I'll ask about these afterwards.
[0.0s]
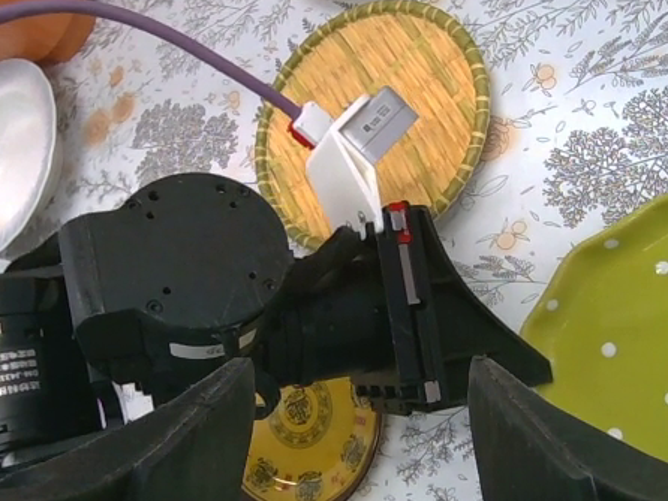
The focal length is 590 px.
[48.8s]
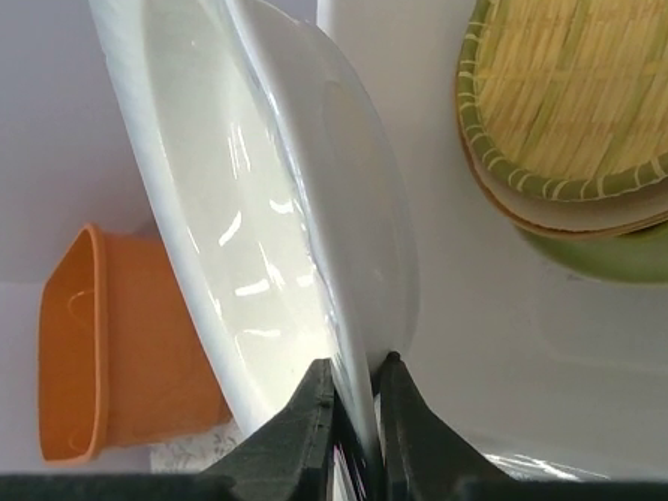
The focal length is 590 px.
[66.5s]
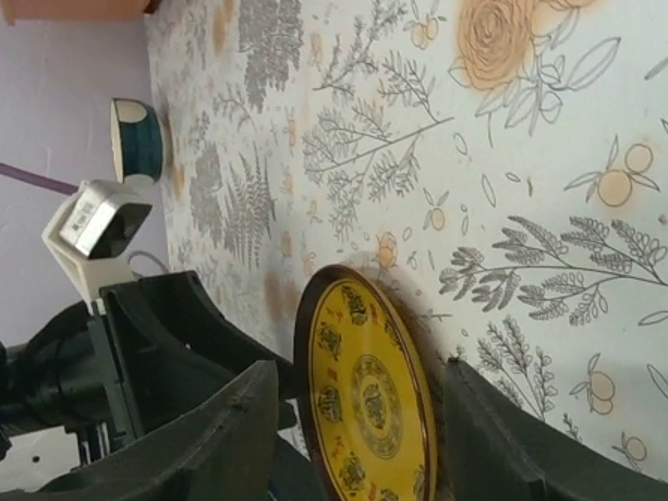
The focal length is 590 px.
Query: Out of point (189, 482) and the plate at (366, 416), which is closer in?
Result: point (189, 482)
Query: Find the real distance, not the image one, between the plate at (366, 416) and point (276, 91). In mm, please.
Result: 224
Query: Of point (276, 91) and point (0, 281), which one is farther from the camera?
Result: point (0, 281)
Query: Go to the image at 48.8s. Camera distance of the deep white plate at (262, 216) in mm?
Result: 232
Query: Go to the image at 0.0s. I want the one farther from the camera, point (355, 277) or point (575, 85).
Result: point (575, 85)
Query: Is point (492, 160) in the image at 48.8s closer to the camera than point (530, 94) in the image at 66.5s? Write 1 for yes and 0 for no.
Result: 0
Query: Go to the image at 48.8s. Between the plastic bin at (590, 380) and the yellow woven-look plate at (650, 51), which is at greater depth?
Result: plastic bin
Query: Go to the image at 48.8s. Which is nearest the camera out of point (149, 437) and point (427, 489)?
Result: point (427, 489)
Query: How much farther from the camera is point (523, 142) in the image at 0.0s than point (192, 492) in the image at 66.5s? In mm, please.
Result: 285
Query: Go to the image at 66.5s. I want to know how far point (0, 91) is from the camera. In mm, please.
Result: 815
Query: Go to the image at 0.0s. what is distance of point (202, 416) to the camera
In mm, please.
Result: 102
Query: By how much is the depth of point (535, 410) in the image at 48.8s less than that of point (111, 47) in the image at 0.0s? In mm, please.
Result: 242
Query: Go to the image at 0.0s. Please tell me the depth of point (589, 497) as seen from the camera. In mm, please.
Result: 66
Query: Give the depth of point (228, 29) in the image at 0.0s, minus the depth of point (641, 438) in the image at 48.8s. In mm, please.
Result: 213
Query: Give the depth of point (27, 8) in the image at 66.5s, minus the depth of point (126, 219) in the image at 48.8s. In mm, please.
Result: -198
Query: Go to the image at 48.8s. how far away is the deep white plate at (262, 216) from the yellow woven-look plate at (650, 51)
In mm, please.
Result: 173
